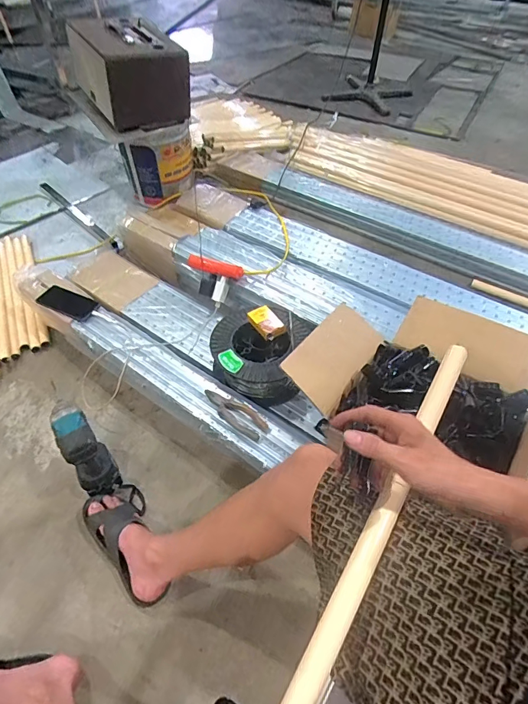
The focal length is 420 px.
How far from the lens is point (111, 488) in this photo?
35.64 inches

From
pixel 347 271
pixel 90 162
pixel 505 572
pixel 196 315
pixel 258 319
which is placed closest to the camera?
pixel 505 572

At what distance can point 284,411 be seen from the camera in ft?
3.266

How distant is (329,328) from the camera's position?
2.980ft

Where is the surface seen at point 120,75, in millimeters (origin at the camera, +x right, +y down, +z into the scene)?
(-430, -826, 1267)

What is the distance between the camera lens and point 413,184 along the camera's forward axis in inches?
61.25

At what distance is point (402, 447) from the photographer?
0.432 m

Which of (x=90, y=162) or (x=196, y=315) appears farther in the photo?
(x=90, y=162)

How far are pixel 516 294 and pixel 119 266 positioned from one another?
1.255 m

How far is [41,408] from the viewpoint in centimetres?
110.0

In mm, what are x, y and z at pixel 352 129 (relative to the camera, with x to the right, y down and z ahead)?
(448, -1131, 2147)

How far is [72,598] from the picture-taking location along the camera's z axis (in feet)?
2.679

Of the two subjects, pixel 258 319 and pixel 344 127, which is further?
pixel 344 127

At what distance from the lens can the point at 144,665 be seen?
29.45 inches

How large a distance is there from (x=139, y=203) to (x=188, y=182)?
210mm

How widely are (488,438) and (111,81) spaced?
1397 millimetres

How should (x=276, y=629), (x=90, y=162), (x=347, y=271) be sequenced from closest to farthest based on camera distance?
(x=276, y=629)
(x=347, y=271)
(x=90, y=162)

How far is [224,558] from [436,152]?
191.9 centimetres

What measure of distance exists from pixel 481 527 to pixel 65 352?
3.676 ft

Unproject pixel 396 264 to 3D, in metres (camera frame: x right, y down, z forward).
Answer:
(0.415, -0.274, 1.331)

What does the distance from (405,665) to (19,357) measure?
3.849 feet

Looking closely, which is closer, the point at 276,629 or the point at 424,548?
the point at 424,548

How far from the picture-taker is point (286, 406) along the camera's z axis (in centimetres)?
100.1
